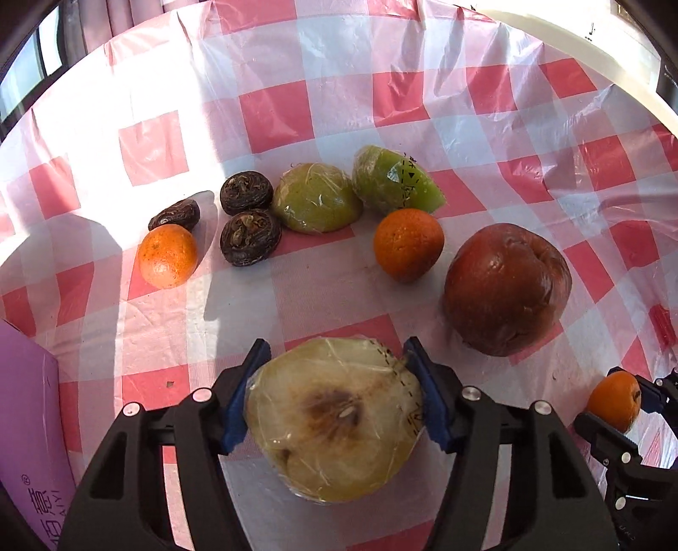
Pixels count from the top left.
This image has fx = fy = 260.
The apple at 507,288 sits 8.8 cm from the camera.
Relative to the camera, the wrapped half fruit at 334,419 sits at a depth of 7.8 cm.
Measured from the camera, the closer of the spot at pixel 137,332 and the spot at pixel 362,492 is the spot at pixel 362,492.
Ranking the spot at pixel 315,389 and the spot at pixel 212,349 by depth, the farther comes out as the spot at pixel 212,349.
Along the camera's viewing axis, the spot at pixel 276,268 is 15.3 cm out.
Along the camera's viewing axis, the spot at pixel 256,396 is 8.0 cm out.
